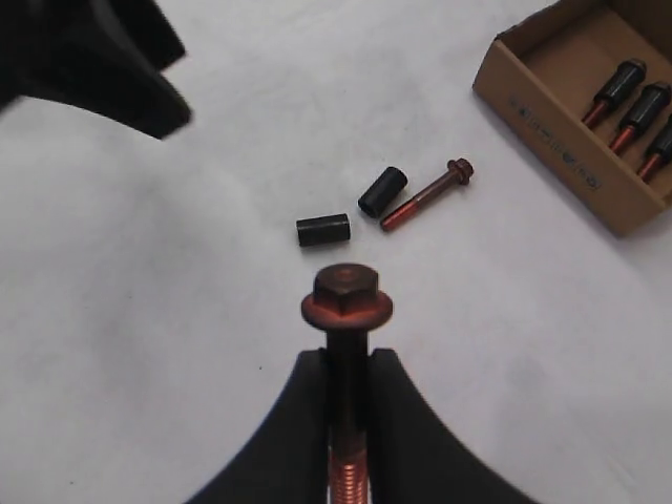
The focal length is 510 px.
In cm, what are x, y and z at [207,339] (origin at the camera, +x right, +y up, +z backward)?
(-8.3, -7.0, -32.1)

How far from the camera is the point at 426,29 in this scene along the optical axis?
0.40m

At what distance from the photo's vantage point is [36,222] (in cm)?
34.6

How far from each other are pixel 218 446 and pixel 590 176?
283 millimetres

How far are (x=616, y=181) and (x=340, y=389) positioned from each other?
275 millimetres

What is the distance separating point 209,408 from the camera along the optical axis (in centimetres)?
30.8

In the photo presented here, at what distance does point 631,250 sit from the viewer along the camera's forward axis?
0.34 meters

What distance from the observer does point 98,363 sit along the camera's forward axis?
316 mm

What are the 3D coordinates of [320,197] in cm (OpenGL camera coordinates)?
(-1.4, 2.1, -35.3)

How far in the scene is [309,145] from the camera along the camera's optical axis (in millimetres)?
366

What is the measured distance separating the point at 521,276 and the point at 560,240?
1.47 inches

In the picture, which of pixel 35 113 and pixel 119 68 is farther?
pixel 35 113

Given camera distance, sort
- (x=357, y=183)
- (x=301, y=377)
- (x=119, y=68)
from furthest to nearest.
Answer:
(x=357, y=183), (x=119, y=68), (x=301, y=377)

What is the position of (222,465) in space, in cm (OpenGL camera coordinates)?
(-6.9, -13.7, -29.8)

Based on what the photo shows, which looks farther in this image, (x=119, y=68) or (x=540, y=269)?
(x=540, y=269)

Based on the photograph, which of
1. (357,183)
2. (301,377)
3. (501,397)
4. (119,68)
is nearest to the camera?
(301,377)

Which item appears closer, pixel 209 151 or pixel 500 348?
pixel 500 348

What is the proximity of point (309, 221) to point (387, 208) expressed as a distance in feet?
0.19

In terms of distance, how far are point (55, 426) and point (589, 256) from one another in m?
0.35

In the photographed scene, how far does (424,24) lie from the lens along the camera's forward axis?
0.40 meters

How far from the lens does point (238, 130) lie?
36.9 centimetres

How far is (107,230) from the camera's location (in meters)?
0.34

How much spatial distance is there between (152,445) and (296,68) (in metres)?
0.27
